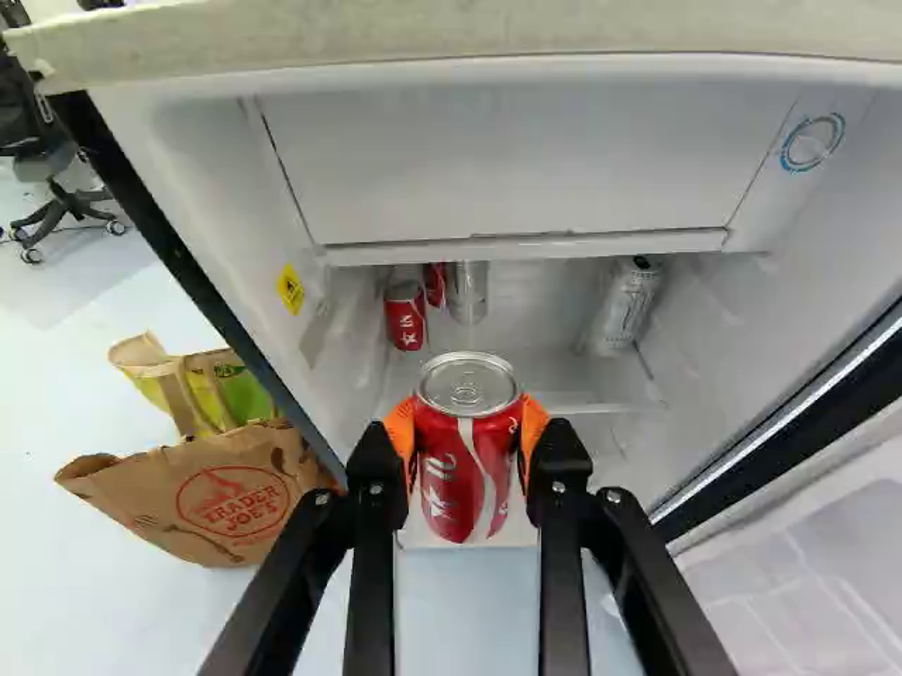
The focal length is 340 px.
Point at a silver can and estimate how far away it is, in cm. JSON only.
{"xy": [468, 275], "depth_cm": 48.3}
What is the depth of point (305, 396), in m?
0.270
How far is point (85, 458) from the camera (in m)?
0.484
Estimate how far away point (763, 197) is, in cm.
24.2
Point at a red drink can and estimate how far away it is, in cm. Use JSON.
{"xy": [468, 402], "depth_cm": 15.7}
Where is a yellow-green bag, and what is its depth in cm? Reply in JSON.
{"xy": [207, 390], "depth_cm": 75.0}
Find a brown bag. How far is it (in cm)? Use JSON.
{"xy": [212, 499], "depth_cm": 57.7}
